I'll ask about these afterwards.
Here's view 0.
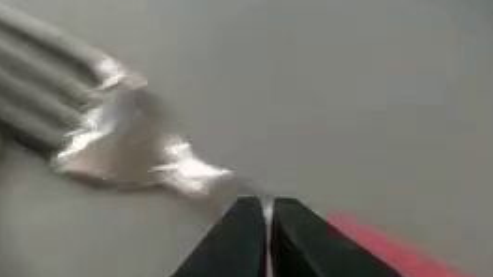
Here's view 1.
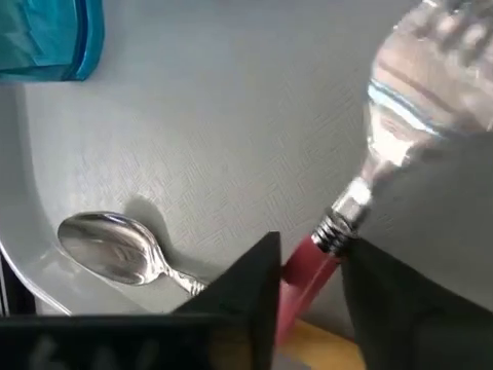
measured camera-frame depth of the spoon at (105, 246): 0.179m
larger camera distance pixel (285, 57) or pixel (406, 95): pixel (285, 57)
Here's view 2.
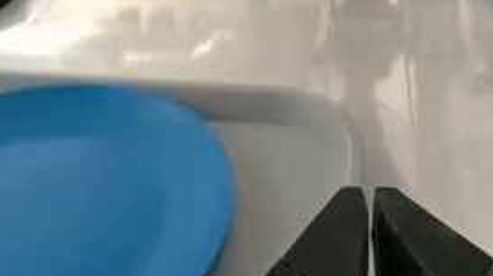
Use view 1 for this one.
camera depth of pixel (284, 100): 0.117m
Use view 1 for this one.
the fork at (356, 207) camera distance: 0.085m
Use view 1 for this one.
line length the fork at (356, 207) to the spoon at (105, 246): 0.140m
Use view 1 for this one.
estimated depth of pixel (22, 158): 0.245m
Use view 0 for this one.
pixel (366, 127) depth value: 0.126m
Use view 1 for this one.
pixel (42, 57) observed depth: 0.158m
